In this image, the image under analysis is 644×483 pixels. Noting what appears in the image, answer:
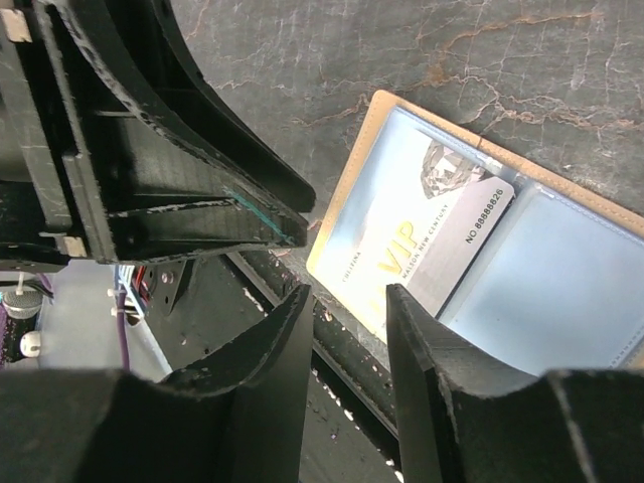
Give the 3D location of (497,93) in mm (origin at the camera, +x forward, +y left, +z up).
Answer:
(177, -74, 62)

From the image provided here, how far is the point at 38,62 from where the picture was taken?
0.515 feet

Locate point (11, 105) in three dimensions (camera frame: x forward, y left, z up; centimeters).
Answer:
(15.8, 10.8, 4.7)

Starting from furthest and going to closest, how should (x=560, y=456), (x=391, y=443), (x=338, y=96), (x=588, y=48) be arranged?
(x=338, y=96) → (x=391, y=443) → (x=588, y=48) → (x=560, y=456)

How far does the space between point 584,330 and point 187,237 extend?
0.532 ft

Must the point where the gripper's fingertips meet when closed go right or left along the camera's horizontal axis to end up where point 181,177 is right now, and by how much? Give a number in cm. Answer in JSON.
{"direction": "left", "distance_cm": 6.6}

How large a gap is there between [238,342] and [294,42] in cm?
24.0

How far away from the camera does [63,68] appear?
147 millimetres

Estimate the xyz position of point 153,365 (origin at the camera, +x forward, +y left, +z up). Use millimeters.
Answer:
(400, 151, -112)

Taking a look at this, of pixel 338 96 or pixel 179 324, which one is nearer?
pixel 338 96

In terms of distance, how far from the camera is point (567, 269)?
0.150m

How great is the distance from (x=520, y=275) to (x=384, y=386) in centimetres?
9.7

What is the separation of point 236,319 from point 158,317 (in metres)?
0.118

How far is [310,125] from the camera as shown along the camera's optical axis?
265mm

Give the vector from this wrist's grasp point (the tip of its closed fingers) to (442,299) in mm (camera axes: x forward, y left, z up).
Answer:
(37, -43, -7)

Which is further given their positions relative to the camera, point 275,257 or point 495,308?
point 275,257

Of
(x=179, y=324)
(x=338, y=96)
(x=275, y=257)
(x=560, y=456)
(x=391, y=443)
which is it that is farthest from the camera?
(x=179, y=324)

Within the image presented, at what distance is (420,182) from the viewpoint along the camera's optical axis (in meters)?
0.195

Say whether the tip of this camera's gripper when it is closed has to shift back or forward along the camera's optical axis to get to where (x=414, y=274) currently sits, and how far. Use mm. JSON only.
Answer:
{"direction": "forward", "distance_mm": 47}

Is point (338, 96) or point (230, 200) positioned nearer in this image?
point (230, 200)

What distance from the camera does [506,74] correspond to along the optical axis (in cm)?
17.5

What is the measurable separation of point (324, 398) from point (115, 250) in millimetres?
135

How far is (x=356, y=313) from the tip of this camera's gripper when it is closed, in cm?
7.5

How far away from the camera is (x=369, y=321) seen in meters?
0.214

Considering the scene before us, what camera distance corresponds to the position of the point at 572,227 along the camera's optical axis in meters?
0.147

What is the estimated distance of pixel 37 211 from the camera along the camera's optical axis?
33.0 cm

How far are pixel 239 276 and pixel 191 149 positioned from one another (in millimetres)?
158
